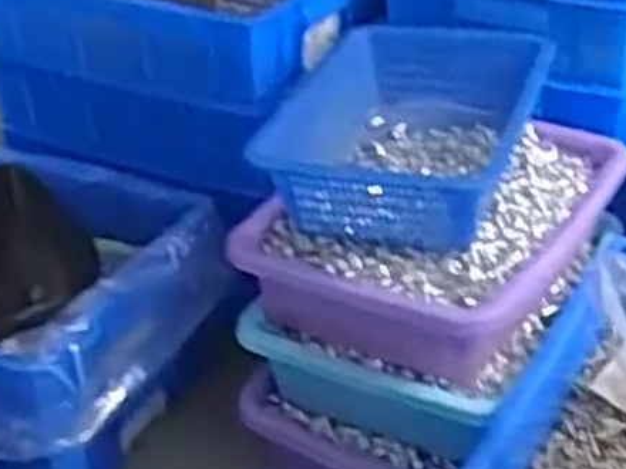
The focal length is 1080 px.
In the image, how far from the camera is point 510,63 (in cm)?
112.2

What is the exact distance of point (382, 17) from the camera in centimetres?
124.5

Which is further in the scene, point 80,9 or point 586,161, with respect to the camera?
point 80,9

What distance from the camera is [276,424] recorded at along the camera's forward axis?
1133 millimetres

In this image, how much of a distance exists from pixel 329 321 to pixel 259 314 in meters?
0.074

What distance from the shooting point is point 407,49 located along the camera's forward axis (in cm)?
116.2

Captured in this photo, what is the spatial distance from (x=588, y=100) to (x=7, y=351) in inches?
24.86

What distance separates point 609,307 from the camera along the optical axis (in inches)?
32.67

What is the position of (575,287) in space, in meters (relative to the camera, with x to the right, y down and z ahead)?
(0.260, 0.053, 1.066)

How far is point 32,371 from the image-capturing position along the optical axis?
101.5 cm

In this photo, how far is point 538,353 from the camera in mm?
1001

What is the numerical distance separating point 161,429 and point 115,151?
33.4 centimetres

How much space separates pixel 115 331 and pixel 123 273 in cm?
5.8

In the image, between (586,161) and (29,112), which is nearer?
(586,161)

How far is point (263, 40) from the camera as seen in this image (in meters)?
1.146

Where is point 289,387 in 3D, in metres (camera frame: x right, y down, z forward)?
(-0.022, 0.150, 1.090)

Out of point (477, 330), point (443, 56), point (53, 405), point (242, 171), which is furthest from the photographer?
point (242, 171)

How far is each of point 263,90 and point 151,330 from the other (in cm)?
28.8

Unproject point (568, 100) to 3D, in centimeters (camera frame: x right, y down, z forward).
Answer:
(27.4, -14.4, 113.7)

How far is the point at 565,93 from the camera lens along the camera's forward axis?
113.1cm

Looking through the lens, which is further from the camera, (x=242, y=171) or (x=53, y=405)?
(x=242, y=171)

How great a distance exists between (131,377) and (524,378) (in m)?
0.393

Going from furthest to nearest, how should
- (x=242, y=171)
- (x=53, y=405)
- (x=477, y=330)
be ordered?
(x=242, y=171) > (x=53, y=405) > (x=477, y=330)
